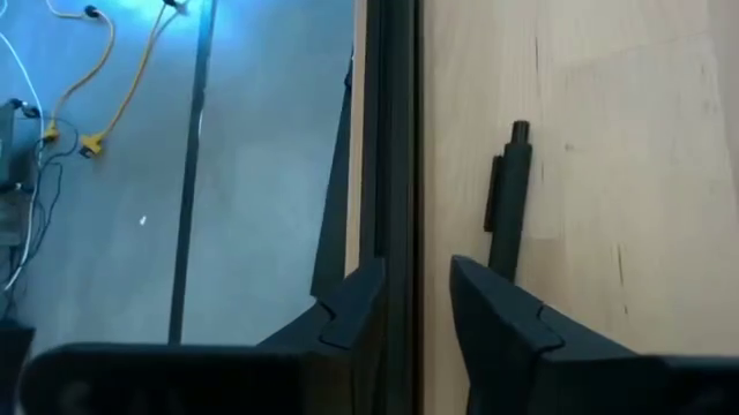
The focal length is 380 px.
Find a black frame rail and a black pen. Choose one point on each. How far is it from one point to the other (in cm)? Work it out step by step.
Black frame rail: pixel (393, 137), depth ~ 15.2 cm
Black pen: pixel (507, 202), depth ~ 13.8 cm
Gap across the image ~ 4.9 cm
Depth gap = 15.2 - 13.8 = 1.4 cm
Distance = sqrt(gap across the image**2 + depth gap**2) = sqrt(4.9**2 + 1.4**2) = 5.1 cm
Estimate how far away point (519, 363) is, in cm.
6.3
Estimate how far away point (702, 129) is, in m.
0.120
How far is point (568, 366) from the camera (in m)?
0.049
